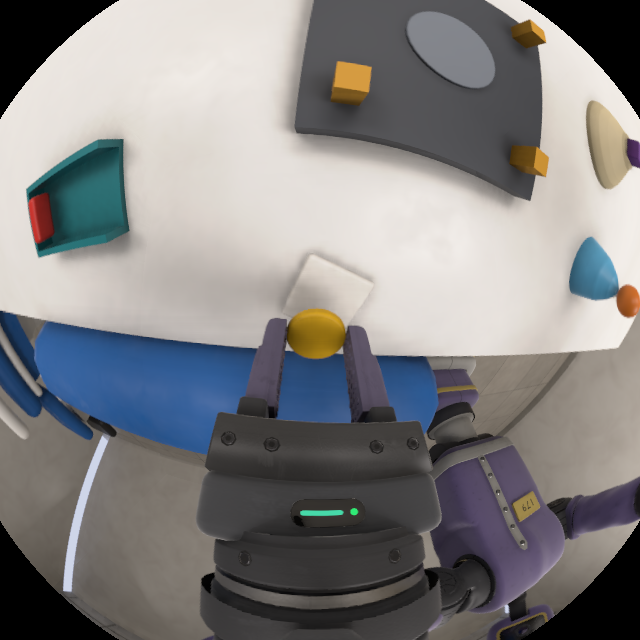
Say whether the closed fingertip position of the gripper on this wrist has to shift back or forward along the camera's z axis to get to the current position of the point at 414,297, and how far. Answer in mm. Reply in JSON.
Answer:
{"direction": "forward", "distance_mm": 31}

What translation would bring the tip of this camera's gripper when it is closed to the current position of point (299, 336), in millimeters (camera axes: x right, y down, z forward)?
(-9, 2, -5)

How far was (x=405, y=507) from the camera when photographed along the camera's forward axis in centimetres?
4.4

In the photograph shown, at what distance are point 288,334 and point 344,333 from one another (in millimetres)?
31

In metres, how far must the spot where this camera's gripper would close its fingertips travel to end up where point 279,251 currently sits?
0.06

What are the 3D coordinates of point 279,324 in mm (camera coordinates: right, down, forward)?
(-21, 2, 117)

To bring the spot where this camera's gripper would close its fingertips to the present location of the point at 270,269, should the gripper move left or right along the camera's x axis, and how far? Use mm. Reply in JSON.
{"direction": "left", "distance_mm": 31}

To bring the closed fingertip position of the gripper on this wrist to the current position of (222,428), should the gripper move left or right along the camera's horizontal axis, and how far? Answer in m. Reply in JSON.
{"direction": "left", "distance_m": 0.027}

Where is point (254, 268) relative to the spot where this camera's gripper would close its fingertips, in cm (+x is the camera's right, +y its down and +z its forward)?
(-4.2, -4.2, 1.5)

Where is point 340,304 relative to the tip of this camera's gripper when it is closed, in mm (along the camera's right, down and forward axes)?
(16, -18, 27)

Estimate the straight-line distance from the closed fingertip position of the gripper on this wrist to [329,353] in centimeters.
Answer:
1.5

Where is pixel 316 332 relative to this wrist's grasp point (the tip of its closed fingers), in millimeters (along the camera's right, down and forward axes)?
(0, -1, -6)

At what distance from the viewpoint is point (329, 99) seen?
0.240 ft

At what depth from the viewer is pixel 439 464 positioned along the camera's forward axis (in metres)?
0.31

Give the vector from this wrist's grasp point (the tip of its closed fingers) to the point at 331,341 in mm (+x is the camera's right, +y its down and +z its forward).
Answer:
(9, 5, -2)

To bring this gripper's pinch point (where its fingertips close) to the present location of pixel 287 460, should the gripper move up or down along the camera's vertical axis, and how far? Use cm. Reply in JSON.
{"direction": "down", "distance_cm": 3.2}

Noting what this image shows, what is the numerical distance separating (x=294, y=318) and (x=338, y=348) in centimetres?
3.2

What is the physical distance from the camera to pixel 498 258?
0.14m

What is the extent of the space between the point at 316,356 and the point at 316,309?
3.1 cm

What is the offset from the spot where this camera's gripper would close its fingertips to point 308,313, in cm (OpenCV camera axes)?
(-0.4, -1.1, -1.2)
